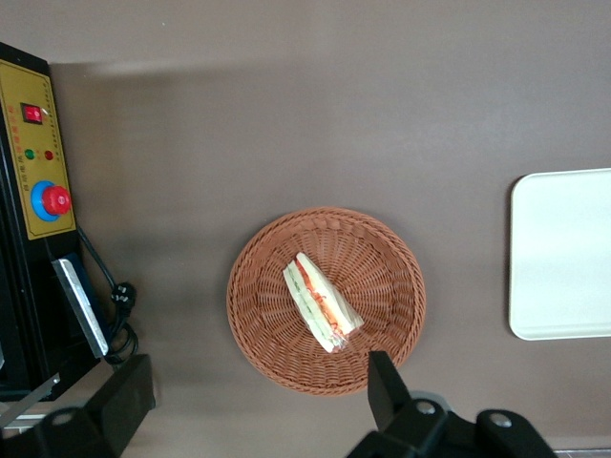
Work out how far the tray @ <561, 257> is from the camera's viewpoint.
A) 332 mm
B) 574 mm
C) 993 mm
Answer: B
What's the z-distance of the sandwich @ <322, 302> from the camera?
A) 288 mm
B) 899 mm
C) 509 mm
D) 1589 mm
Answer: C
Give me the range from the camera to point <411, 176>.
A) 568 mm
B) 829 mm
C) 1209 mm
Answer: A
Need depth of point <580, 219> from the camera.
A) 1072 mm
B) 564 mm
Answer: B
From this vantage point, how far off is point <380, 16>?
A) 534 mm
B) 245 mm
Answer: A
Where along the depth axis is point <121, 114>, counting from the camera?
A) 1141 mm
B) 571 mm
Answer: B
